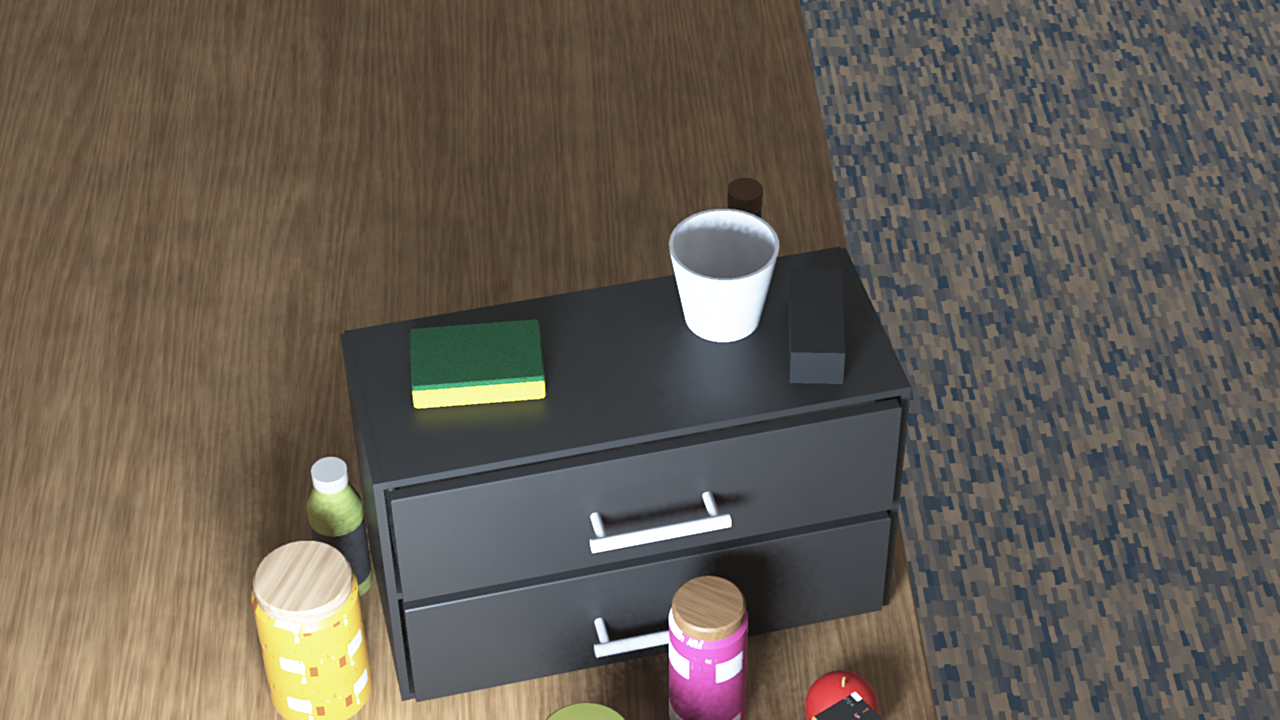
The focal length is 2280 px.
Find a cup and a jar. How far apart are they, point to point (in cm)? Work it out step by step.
Cup: at (723, 257), depth ≈ 187.0 cm
Jar: at (311, 632), depth ≈ 181.2 cm
Difference in the image plane ≈ 44.6 cm
Depth difference = 187.0 − 181.2 = 5.8 cm
Distance = √(difference in the image plane² + depth difference²) = √(44.6² + 5.8²) = 45.0 cm
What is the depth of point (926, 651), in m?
3.082
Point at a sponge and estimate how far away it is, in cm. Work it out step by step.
Position in the image: (476, 363)
Opposite edges: (411, 368), (542, 358)
Apparent span = √((542 − 411)² + (368 − 358)²) = 131 px
Actual span ≈ 10.3 cm
Depth = focal length × actual span ÷ apparent span = 2280 × 10.3 ÷ 131 = 179.3 cm
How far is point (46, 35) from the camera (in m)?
2.615
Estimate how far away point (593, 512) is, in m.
1.801
